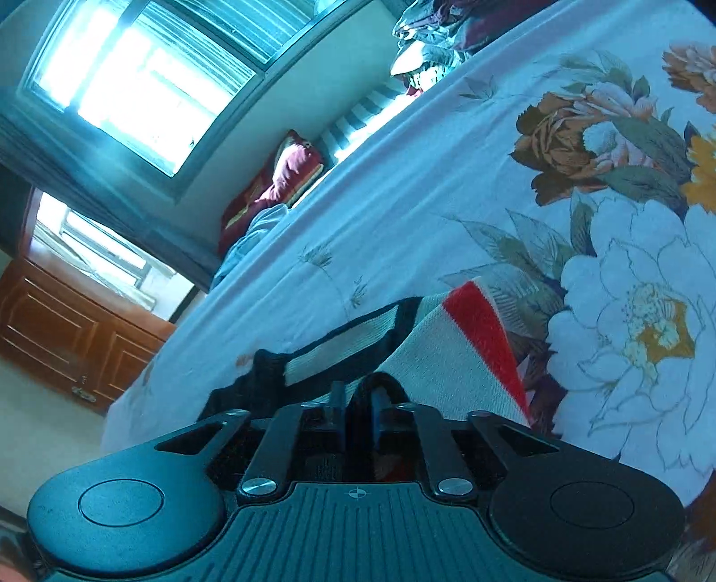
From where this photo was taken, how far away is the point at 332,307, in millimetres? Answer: roughly 278 mm
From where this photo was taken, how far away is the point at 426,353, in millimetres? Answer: roughly 168 mm
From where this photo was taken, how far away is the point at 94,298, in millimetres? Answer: roughly 2064 mm
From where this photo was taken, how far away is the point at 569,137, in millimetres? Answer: roughly 177 mm
